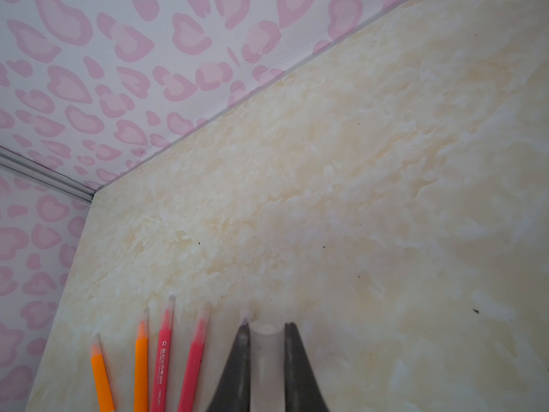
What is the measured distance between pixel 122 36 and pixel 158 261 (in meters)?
0.361

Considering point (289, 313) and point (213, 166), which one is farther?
point (213, 166)

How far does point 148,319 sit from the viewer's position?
0.351m

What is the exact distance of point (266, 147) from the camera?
1.214ft

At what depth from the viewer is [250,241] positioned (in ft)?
1.032

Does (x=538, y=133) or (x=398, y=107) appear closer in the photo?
(x=538, y=133)

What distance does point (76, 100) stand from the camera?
0.454 metres

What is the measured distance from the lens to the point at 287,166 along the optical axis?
0.334 meters

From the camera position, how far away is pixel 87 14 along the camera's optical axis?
348 millimetres

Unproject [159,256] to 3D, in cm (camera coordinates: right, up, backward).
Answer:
(-20.4, -8.4, -39.6)

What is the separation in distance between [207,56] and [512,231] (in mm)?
473

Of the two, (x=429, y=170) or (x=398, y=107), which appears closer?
(x=429, y=170)

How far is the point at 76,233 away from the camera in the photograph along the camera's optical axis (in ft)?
2.106

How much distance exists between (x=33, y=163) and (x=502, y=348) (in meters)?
0.908

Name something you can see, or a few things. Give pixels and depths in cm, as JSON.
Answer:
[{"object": "cap", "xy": [265, 351], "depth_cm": 8.8}]

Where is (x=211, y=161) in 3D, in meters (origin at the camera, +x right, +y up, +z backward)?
(-0.119, 0.078, -0.428)

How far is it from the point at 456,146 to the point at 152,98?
1.694 ft

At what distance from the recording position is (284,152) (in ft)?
1.139
